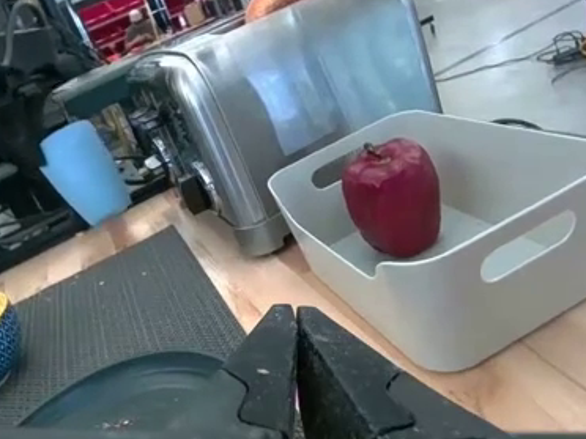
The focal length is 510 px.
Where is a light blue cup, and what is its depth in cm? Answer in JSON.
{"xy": [81, 172], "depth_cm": 57.1}
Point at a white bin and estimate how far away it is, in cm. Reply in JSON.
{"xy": [452, 301], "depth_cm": 24.4}
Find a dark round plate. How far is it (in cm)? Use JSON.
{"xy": [134, 394], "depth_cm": 33.9}
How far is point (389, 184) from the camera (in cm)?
33.8
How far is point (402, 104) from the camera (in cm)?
46.0
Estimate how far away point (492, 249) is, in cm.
23.5
